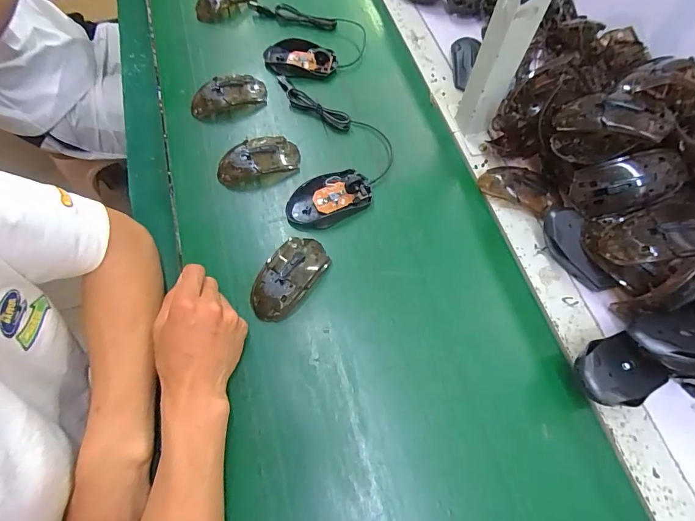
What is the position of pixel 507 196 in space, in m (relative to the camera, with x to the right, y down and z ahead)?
(0.210, -0.084, 0.493)

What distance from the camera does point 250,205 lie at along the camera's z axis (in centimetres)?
49.6

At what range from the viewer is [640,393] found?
1.200 feet

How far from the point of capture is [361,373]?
1.336 ft

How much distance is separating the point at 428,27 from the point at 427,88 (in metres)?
0.15

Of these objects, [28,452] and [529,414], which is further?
[529,414]

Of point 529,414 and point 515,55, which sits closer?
point 529,414

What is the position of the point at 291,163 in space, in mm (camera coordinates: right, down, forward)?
(-78, -133, 515)

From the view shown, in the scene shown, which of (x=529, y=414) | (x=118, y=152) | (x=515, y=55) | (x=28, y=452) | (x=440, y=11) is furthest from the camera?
(x=118, y=152)

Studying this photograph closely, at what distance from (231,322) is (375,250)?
0.19 meters

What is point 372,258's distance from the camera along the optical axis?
1.511 feet

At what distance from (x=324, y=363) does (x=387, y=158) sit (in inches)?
11.50

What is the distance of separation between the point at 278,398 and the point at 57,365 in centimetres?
22.3

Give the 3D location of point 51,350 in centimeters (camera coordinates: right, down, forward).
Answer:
(-28.9, 8.8, 36.6)

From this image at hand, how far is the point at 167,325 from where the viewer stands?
35.1 cm

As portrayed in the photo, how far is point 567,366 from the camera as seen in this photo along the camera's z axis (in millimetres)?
416

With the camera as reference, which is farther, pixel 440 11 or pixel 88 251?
pixel 440 11

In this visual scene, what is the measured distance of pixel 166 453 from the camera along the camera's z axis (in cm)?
32.3

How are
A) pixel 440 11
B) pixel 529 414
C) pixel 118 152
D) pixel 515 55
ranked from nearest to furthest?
pixel 529 414
pixel 515 55
pixel 440 11
pixel 118 152

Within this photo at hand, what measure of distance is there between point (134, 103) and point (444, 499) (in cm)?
66.1

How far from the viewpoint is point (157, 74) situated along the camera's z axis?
0.59 meters

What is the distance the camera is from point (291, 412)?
390mm

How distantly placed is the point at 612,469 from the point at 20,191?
59.6 centimetres
